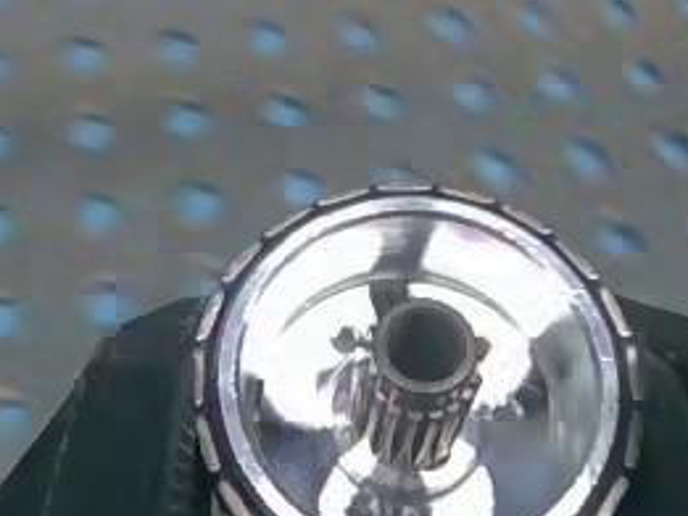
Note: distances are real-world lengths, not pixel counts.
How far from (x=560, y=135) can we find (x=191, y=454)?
0.391 feet

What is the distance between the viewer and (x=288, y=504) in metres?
0.081

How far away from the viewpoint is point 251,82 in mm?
181

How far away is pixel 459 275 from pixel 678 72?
0.121 metres

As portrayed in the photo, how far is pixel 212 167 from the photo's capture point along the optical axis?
17.0cm

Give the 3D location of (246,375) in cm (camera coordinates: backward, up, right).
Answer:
(-8.5, -1.0, -0.8)

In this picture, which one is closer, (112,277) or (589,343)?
(589,343)

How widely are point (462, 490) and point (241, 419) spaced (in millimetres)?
18

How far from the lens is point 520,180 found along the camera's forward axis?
176 millimetres

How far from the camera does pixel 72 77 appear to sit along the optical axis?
6.95 inches

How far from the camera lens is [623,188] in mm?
178

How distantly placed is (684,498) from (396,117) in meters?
0.114

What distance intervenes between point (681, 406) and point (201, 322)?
3.8 cm

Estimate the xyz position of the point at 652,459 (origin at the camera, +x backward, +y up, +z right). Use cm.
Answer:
(-8.2, -1.5, 2.3)

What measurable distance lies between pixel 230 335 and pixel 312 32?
113mm

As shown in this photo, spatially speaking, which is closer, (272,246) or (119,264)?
(272,246)

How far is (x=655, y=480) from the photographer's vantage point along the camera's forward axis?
81mm

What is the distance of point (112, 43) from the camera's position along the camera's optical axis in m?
0.182

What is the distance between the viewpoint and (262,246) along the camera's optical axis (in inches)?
3.49

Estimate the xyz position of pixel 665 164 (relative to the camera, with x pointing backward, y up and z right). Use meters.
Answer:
(-0.182, 0.016, 0.055)
